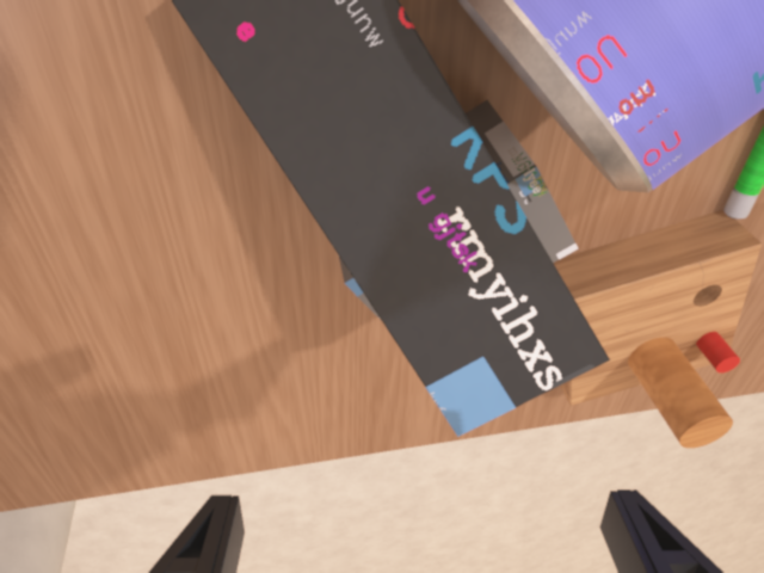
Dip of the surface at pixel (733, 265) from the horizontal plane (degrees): 0°
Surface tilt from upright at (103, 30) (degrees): 90°
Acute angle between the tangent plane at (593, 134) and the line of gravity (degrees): 45°
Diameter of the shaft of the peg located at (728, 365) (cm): 1 centimetre
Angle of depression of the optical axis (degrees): 47°
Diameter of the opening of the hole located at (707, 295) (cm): 1 centimetre
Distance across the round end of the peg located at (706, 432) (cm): 2 centimetres
